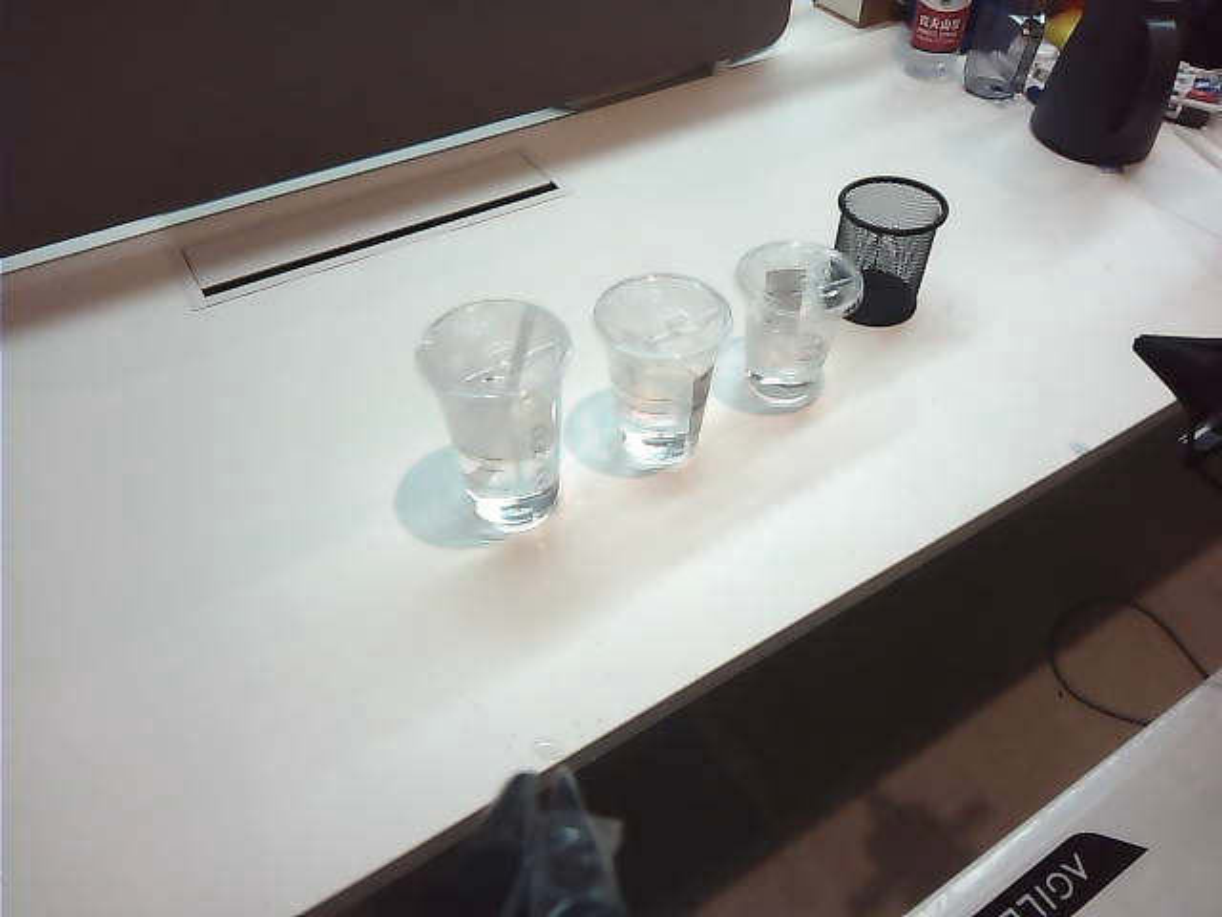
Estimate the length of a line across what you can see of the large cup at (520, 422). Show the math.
Actual size ≈ 15.9 cm
Endpoints: (475, 302), (553, 507)
Apparent size = √((553 - 475)² + (507 - 302)²) = 219 px
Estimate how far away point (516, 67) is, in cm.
96.9
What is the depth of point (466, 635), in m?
0.567
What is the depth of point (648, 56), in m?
1.053
